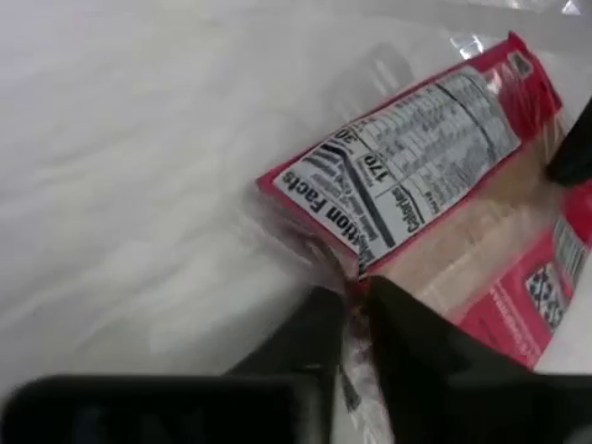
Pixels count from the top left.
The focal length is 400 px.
depth reading for point x=407, y=300 ... 0.088m
lens-to-point x=587, y=305 distance ... 0.160m
true distance point x=587, y=305 to point x=265, y=35 ... 0.164m
point x=188, y=79 / point x=47, y=32 distance ... 0.030m
3D distance between point x=116, y=152 and point x=407, y=300 ... 0.071m
point x=116, y=152 depth estimate ... 0.087m
